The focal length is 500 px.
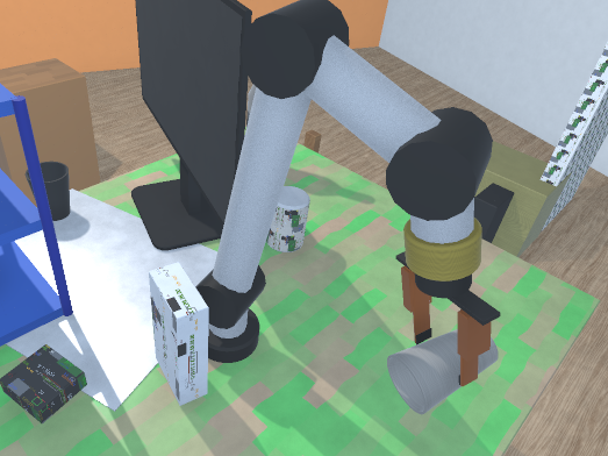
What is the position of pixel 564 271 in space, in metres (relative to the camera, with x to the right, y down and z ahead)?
(1.220, 0.204, 2.491)

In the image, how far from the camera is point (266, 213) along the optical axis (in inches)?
23.46

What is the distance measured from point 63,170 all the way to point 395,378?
0.725 metres

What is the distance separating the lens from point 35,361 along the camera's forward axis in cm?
67.1

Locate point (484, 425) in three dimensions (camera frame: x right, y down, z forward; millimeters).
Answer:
(251, 277, 735)

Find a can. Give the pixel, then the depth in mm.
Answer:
[290, 220], 920 mm

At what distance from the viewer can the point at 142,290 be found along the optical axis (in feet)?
2.762

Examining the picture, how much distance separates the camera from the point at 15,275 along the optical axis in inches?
31.70

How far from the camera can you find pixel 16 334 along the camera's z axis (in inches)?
28.59

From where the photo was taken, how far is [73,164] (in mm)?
2346

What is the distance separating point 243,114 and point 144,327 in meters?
0.378

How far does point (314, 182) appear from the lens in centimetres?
118.6

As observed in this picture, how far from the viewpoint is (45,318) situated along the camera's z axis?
753 mm

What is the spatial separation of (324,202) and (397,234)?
172 mm

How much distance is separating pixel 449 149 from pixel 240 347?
45.2 cm
